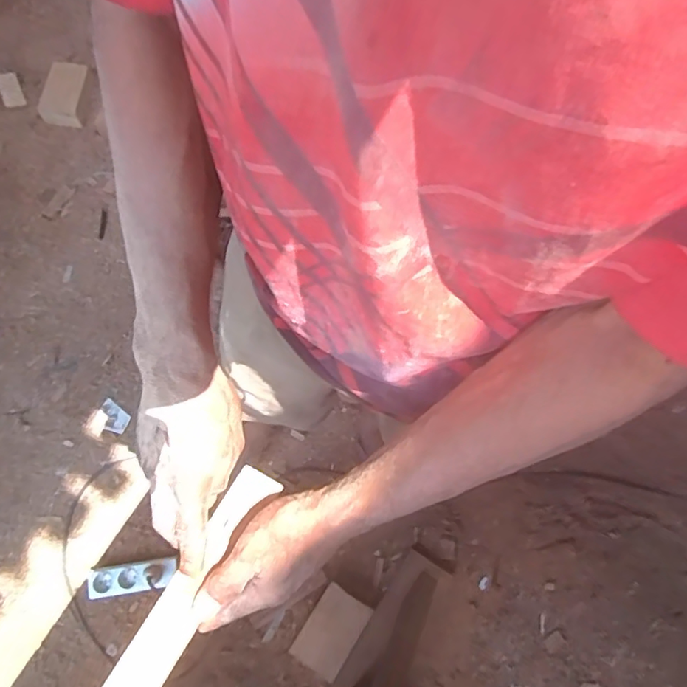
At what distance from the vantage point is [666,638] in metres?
1.145

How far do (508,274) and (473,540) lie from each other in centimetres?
100.0

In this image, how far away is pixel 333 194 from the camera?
0.954 ft

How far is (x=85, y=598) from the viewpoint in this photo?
44.29 inches

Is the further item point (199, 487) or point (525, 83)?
point (199, 487)

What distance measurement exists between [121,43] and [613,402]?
35.6 cm

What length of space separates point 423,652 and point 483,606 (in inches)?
6.49

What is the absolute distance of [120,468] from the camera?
1226mm

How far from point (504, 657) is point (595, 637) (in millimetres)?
198

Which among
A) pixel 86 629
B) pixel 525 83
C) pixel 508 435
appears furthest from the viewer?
pixel 86 629

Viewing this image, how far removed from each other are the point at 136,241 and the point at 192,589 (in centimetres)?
26.3

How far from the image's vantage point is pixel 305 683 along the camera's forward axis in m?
1.069

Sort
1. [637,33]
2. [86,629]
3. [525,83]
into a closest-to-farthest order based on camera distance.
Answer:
[637,33] → [525,83] → [86,629]

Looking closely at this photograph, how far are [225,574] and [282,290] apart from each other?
0.215 m

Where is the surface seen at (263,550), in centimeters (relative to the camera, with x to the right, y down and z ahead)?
(-5.9, 15.1, 38.1)

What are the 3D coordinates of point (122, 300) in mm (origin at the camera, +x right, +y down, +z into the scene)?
(-532, -102, 1283)

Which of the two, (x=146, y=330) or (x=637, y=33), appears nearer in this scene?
(x=637, y=33)

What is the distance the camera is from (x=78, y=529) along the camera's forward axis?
1183 mm

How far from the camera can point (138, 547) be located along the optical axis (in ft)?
3.845

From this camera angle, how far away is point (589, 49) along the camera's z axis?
165mm

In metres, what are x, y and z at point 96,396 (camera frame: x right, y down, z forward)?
(-0.592, 0.129, 1.266)

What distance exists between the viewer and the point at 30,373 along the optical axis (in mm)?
1279
